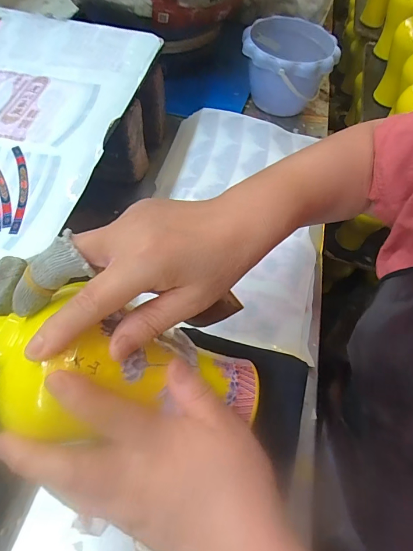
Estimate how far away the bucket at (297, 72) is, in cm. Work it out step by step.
Endpoints: (289, 16), (289, 117)
True size ≈ 18.1 cm
Apparent size = 117 - 16 = 101 px
Focal length ≈ 350 px
Depth = focal length * true size / apparent size = 350 * 18.1 / 101 = 62.7 cm
